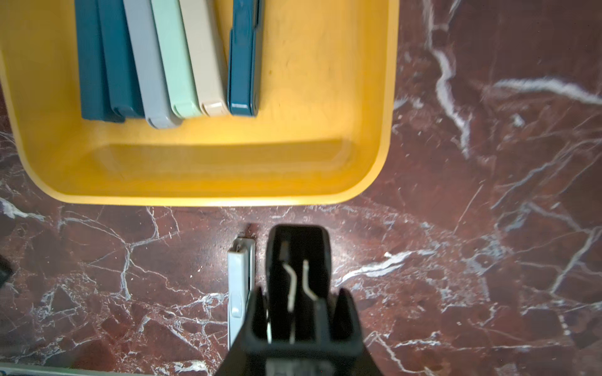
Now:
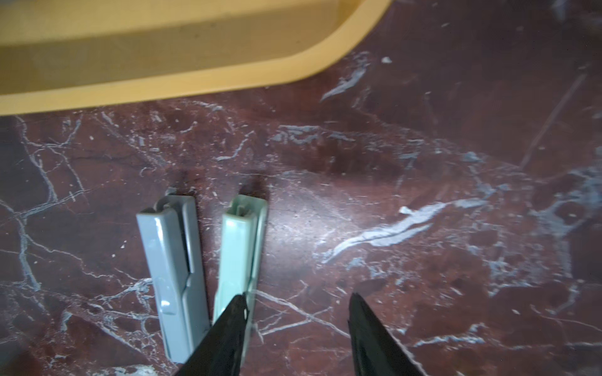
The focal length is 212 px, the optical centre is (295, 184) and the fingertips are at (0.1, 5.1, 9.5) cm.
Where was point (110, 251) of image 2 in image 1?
[189, 273]
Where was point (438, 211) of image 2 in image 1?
[407, 256]
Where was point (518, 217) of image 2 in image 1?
[455, 262]
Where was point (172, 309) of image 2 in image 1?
[239, 314]
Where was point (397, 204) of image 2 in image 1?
[382, 250]
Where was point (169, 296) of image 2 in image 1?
[239, 305]
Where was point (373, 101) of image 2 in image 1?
[369, 191]
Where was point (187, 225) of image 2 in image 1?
[251, 258]
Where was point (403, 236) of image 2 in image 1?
[386, 270]
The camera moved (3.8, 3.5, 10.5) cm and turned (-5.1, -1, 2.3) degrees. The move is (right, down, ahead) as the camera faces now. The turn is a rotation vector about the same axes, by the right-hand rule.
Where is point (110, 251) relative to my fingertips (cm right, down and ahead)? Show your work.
In image 1: (189, 273)
Lens distortion: small
Without the rotation = (189, 273) rotated by (5.1, 1, -2.3) degrees = (200, 255)
Shift in x = 200 − 110 = 90 px
Pixels from centre = 200 − 295 = -95 px
Depth = (focal length × move right − pixels from centre × move ahead) / shift = (212 × 3.8 − (-95) × 10.5) / 90 = (805.6 − (-997.5)) / 90 = 1803.1 / 90 = 20.0 cm
Right of the camera ≈ -17.6 cm
Down from the camera ≈ 5.9 cm
Offset = (right, down, depth) − fingertips = (-17.6, 5.9, 20.0) − (0.1, 5.1, 9.5) = (-17.7, 0.8, 10.5) cm
Between the fingers? no
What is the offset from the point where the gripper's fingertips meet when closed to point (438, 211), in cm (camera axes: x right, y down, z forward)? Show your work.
In image 1: (407, 256)
Lens distortion: small
Without the rotation = (407, 256) rotated by (5.1, 1, -2.3) degrees = (411, 232)
Shift in x = 411 − 438 = -27 px
Pixels from centre = 411 − 295 = 116 px
Depth = (focal length × move right − pixels from centre × move ahead) / shift = (212 × 3.8 − 116 × 10.5) / (-27) = (805.6 − 1218) / (-27) = -412.4 / (-27) = 15.3 cm
Right of the camera = (x − centre x) × depth / focal length = (438 − 295) × 15.3 / 212 = 10.3 cm
Down from the camera = (y − centre y) × depth / focal length = (211 − 184) × 15.3 / 212 = 1.9 cm
Offset = (right, down, depth) − fingertips = (10.3, 1.9, 15.3) − (0.1, 5.1, 9.5) = (10.2, -3.2, 5.8) cm
Between the fingers? no
